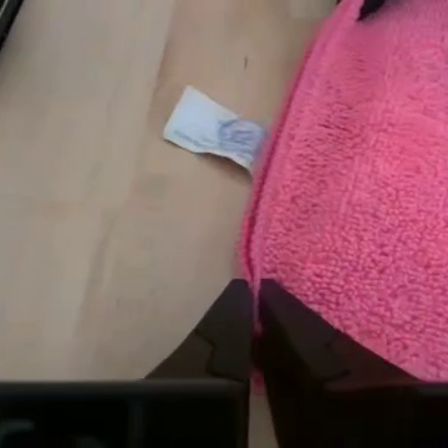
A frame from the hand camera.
Question: camera to the pink towel at column 432, row 224 distance pls
I need it in mm. Roughly is fine. Format: JSON
Answer: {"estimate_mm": 120}

Question: camera to the white tag at column 205, row 130 distance pls
I need it in mm. Roughly is fine. Format: JSON
Answer: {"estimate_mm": 129}

Question: Measure the straight-line distance from the white tag at column 205, row 130 to the pink towel at column 432, row 224. I need it in mm. Roughly is fine. Format: JSON
Answer: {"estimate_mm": 75}

Question: What would a ruler say the white tag at column 205, row 130 is, lengthwise (mm)? Roughly is fine. Format: JSON
Answer: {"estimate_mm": 31}

